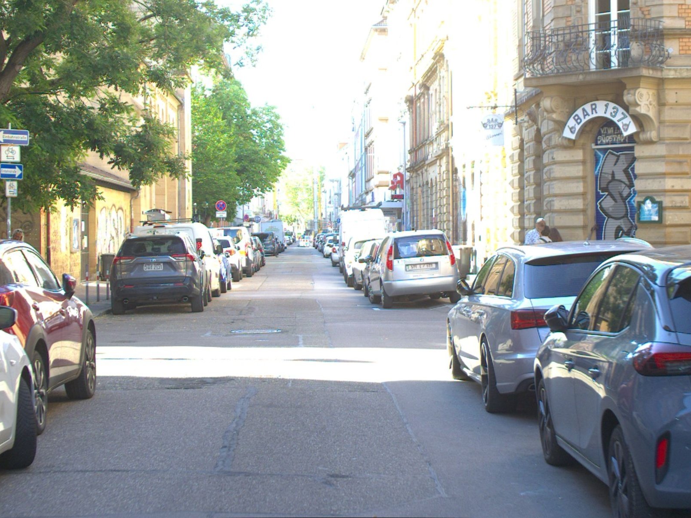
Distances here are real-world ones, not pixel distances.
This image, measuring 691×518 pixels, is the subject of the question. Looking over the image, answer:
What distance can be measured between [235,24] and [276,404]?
26.0 m

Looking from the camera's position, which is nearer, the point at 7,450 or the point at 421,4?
the point at 7,450

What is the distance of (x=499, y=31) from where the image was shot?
43.7 metres

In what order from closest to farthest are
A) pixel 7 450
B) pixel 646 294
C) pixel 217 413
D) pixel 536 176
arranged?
pixel 646 294 → pixel 7 450 → pixel 217 413 → pixel 536 176

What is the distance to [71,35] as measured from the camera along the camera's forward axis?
2770 cm

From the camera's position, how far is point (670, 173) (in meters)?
29.6

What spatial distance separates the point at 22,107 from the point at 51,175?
1537 millimetres

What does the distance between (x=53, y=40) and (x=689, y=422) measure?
24901mm

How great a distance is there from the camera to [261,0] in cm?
3558

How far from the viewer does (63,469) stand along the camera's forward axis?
9.71 meters

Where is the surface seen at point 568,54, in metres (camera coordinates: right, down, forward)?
(4.72, -4.29, 31.30)

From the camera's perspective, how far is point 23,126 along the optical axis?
28921mm

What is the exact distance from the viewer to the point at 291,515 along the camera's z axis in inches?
318

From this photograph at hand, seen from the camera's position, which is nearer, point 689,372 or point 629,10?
point 689,372

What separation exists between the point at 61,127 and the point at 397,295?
7880 millimetres

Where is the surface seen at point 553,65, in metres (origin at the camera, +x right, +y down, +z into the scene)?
(4.62, -4.29, 32.97)

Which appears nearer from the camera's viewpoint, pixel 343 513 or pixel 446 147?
pixel 343 513

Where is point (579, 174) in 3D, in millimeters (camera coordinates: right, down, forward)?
(4911, -1758, 31109)

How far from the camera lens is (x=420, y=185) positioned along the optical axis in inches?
3024

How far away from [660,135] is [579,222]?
2.68m

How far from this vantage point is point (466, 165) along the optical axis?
54358 millimetres

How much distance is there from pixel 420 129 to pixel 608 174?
4573 cm

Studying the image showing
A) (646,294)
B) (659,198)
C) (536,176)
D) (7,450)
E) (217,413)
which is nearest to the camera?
(646,294)
